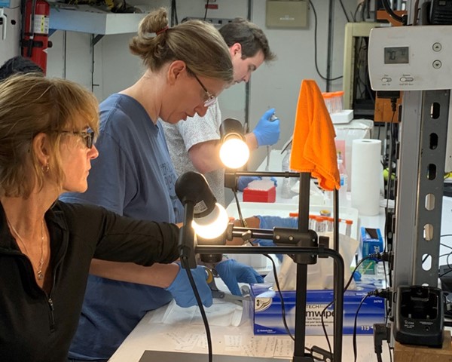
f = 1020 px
Question: depth from camera for the silver necklace at column 26, row 250
Answer: approximately 2.07 metres

Question: How long is it, the paper towel roll at column 366, row 176?
Answer: approximately 0.27 metres

Question: How wide should I open the fingers to get around the paper towel roll at column 366, row 176?
Answer: approximately 0.10 metres

Question: Estimate the actual length of the box of wipes at column 313, row 311.
Answer: approximately 0.31 metres

Question: Need the closer of the black electrical cable at column 275, row 276 and the blue nitrile glove at column 236, row 274 to the camera.
Answer: the black electrical cable

